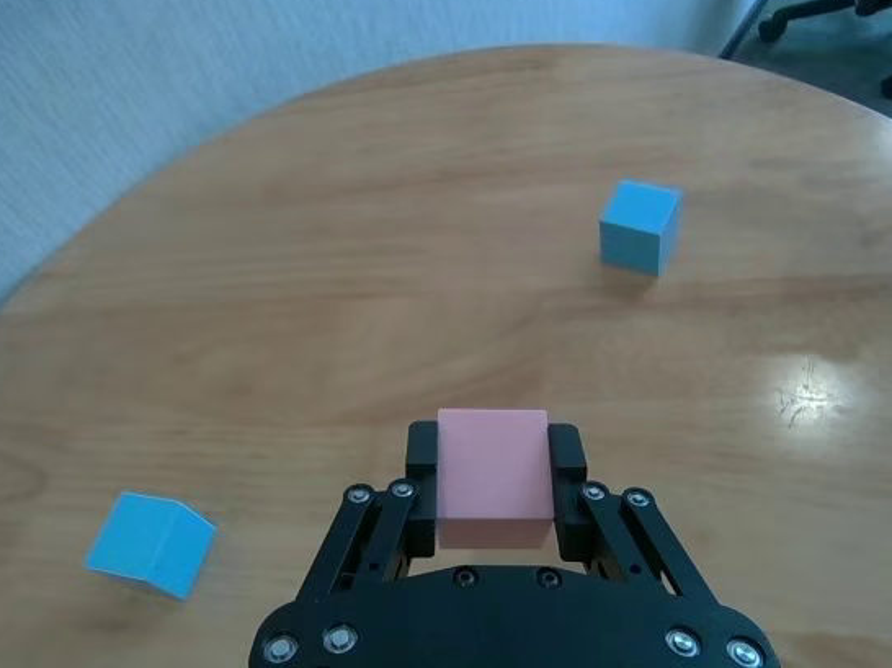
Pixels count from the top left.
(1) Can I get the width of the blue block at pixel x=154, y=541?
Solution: About 4.1 cm
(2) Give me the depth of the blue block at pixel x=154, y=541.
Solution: About 24.7 cm
